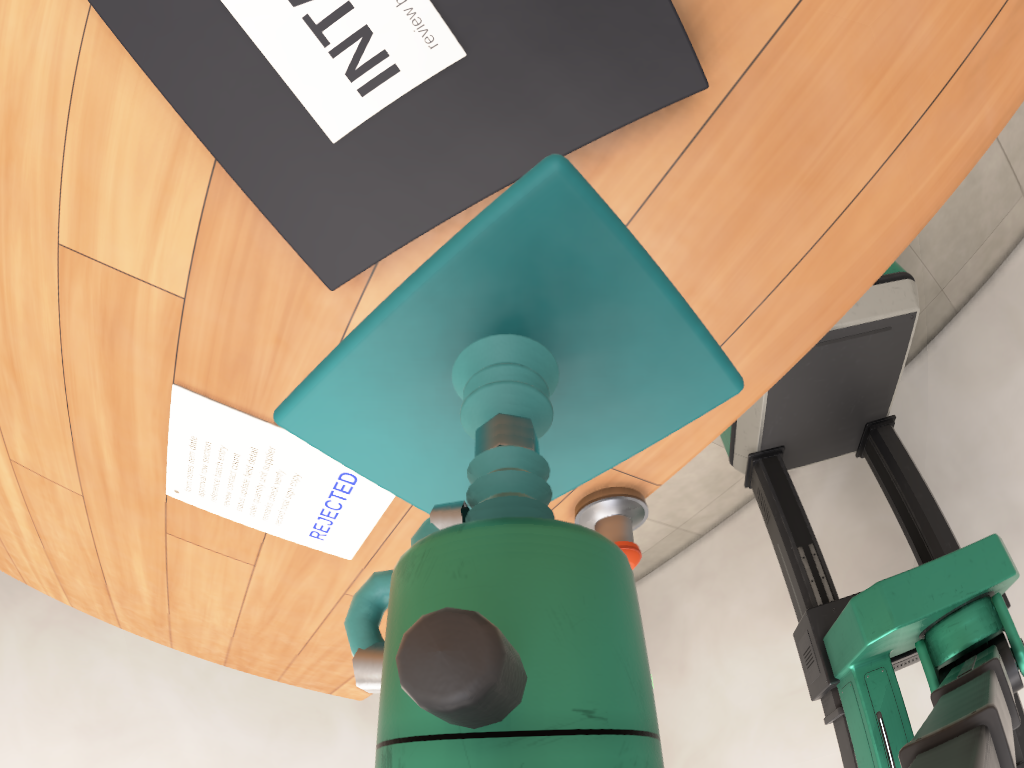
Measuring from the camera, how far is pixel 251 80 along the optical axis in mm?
211

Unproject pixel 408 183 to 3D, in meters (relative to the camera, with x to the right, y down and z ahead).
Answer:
(-0.053, -0.103, 0.256)

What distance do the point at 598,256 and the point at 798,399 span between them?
1.19 m

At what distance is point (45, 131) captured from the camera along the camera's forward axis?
225 millimetres

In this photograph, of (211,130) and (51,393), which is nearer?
(211,130)

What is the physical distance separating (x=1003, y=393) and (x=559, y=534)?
5.457ft

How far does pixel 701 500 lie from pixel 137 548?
1.70 m

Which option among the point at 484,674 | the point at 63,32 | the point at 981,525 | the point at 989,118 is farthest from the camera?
the point at 981,525

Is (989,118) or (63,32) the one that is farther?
(989,118)

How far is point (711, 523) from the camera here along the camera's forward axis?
6.190 ft

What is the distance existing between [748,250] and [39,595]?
2.11 meters

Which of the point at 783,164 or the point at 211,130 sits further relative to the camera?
the point at 783,164

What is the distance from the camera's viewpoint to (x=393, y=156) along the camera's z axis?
24.6 cm

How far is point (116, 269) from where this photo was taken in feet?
0.99

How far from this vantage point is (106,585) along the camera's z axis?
2.168 feet

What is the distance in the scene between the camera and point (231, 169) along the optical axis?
0.24 meters

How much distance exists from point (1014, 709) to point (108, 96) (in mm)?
972

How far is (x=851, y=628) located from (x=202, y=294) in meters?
0.98

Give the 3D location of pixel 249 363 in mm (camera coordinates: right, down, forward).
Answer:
(-197, -15, 365)

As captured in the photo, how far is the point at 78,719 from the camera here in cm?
101.5

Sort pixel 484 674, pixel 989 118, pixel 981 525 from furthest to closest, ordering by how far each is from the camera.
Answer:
pixel 981 525, pixel 989 118, pixel 484 674

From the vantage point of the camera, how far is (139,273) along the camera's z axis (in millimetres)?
306

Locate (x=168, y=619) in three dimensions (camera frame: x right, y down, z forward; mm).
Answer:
(-605, 415, 732)
